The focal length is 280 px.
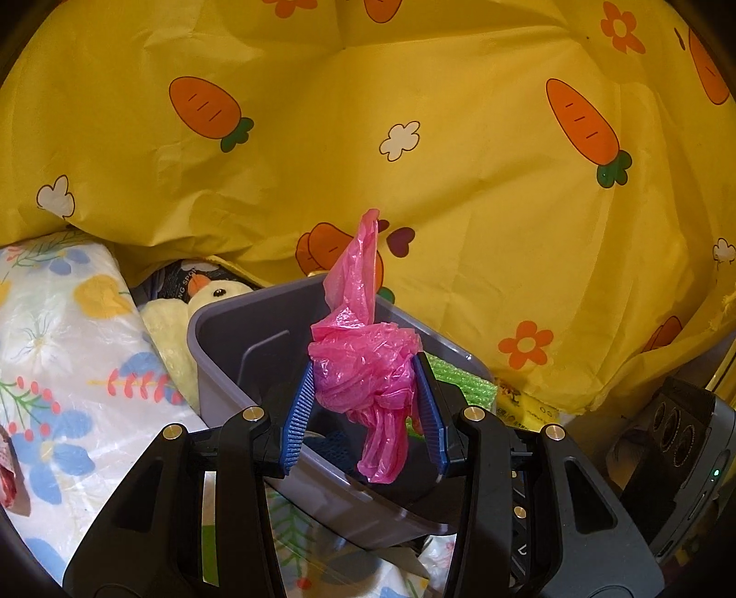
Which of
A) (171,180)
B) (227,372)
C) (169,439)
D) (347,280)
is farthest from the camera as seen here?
(171,180)

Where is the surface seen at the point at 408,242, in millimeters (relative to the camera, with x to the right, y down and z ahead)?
(68, -77, 420)

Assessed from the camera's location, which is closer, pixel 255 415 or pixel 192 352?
pixel 255 415

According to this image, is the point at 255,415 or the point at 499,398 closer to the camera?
the point at 255,415

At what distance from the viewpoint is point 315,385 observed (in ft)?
0.34

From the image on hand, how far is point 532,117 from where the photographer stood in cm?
26.9

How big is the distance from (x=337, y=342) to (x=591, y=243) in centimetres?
37.5

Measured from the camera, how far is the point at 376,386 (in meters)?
0.10

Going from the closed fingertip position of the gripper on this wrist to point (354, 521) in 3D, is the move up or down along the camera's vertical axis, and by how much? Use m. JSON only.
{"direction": "down", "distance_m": 0.109}

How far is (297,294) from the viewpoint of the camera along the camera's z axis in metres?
0.29

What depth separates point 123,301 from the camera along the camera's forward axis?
0.22 meters

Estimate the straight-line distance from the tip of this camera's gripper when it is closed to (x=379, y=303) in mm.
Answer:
210

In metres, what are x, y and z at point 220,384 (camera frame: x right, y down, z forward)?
(-0.082, 0.052, 0.139)

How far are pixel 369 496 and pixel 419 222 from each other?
0.36 m

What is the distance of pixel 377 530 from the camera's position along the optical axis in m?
0.13

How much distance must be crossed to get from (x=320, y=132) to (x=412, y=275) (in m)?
0.28

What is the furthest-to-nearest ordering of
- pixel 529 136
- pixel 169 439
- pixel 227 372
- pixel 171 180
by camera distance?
pixel 171 180, pixel 529 136, pixel 227 372, pixel 169 439

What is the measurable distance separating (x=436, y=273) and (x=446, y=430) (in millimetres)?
362

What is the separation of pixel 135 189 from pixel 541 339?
638 millimetres

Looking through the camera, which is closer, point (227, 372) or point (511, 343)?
point (227, 372)

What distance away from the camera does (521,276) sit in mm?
350

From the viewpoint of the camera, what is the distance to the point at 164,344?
280mm

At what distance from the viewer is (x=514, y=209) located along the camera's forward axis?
1.078 feet

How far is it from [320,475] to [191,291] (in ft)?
1.13

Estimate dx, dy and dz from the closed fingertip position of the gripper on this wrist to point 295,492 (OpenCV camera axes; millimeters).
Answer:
(-47, 101, 21)

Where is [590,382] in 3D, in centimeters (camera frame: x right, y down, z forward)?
(33.8, 13.5, 30.1)

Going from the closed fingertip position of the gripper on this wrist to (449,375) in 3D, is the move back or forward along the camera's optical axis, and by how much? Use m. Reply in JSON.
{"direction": "forward", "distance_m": 0.037}
